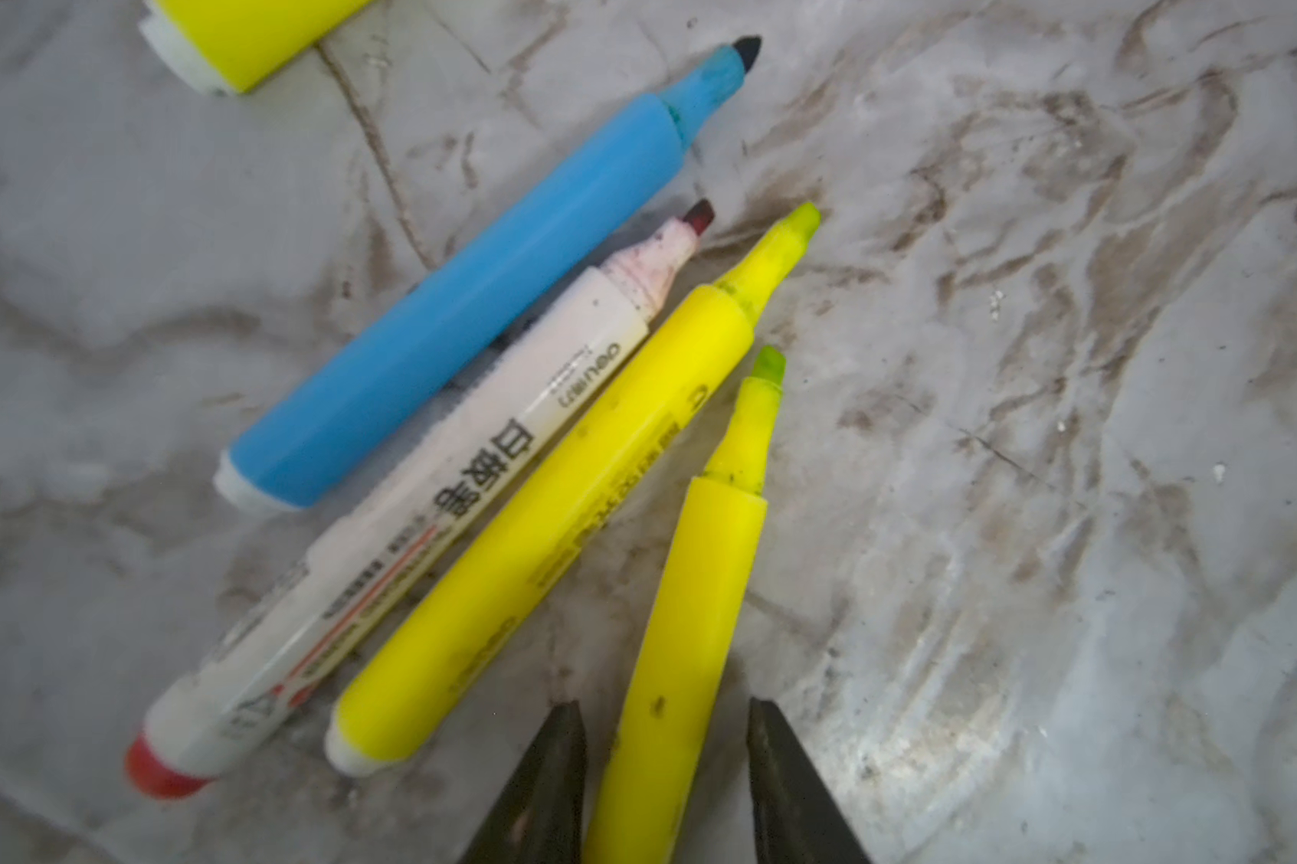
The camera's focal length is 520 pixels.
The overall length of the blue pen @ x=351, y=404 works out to 0.120 metres.
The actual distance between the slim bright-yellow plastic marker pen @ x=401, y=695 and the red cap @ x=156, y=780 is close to 0.038 metres.
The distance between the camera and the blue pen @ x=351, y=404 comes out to 0.087 metres.
